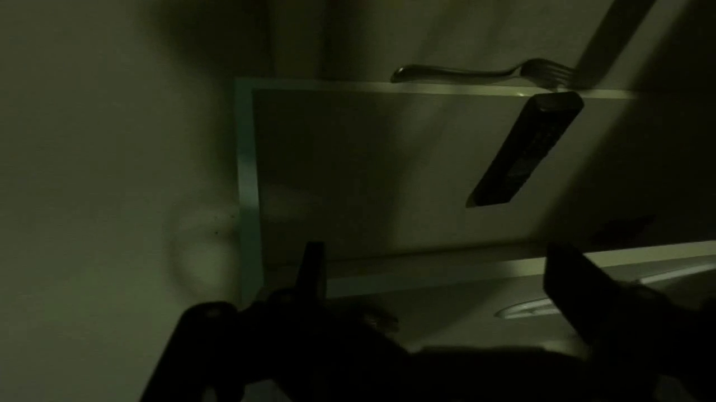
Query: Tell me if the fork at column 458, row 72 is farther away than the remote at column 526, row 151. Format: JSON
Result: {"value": false}
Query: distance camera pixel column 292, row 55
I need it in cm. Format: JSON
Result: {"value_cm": 33.3}
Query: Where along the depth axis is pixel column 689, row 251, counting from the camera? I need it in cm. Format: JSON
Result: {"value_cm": 34.4}
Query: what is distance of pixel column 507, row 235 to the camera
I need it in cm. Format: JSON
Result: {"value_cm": 71.7}
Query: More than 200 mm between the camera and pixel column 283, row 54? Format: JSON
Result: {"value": true}
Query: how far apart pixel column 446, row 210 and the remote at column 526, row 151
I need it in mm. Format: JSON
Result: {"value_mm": 155}
